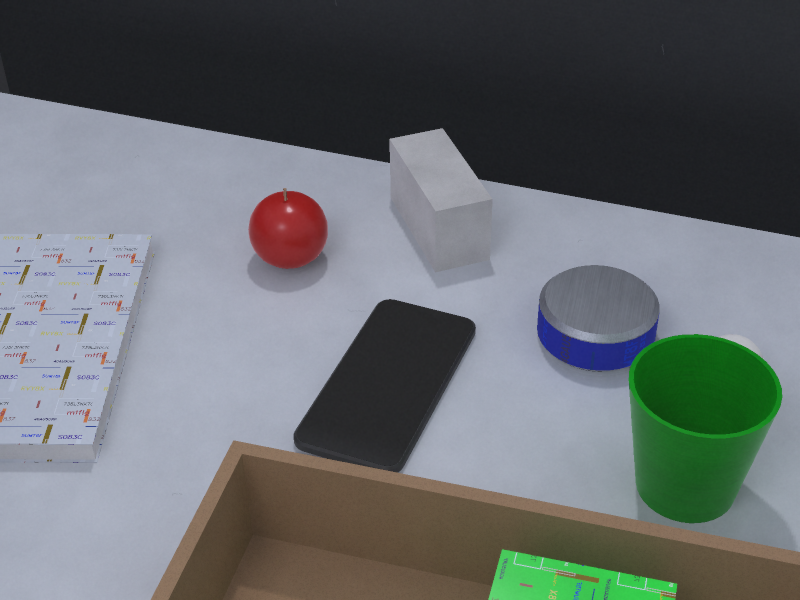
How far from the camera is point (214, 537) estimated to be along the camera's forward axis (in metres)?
0.71

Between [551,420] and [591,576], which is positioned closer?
[591,576]

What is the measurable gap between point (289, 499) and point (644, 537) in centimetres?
20.7

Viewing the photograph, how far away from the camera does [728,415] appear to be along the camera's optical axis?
80.4cm

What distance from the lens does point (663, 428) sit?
28.87 inches

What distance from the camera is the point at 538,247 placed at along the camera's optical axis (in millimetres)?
1007

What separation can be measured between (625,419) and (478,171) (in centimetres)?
44.9

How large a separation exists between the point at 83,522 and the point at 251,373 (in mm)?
164

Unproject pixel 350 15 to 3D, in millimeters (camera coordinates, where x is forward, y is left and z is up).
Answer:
(1189, 46, 266)

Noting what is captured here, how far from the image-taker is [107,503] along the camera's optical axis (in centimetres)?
80.8

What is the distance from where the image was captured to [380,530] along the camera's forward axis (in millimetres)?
747

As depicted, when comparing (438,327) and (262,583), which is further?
(438,327)

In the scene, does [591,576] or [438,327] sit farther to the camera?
[438,327]

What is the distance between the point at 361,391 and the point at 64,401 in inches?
7.86

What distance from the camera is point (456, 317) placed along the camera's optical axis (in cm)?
93.0

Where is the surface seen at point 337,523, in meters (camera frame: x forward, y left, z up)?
(0.754, 0.037, -0.132)

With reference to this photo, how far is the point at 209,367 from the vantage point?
0.91 m
